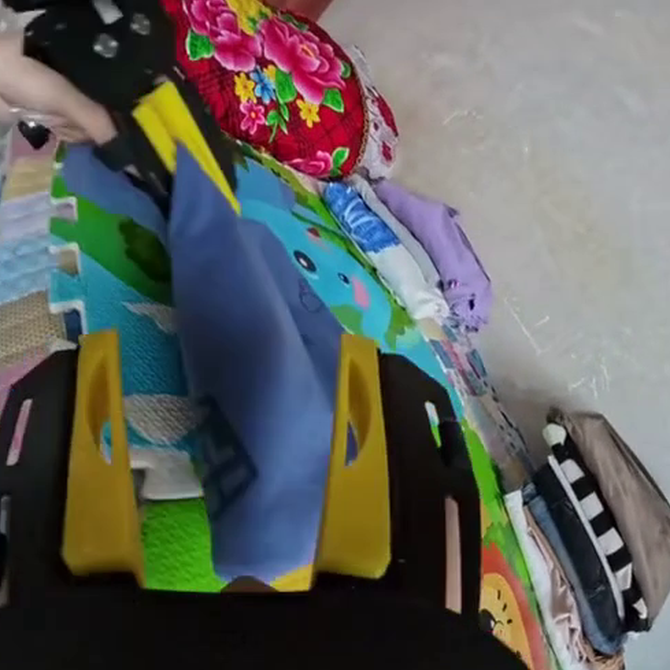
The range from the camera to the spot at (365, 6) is 123 cm.
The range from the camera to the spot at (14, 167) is 32 cm.
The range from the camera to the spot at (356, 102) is 98 cm.
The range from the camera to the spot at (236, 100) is 70 cm.
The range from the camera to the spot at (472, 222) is 107 cm.
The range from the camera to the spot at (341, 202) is 87 cm.
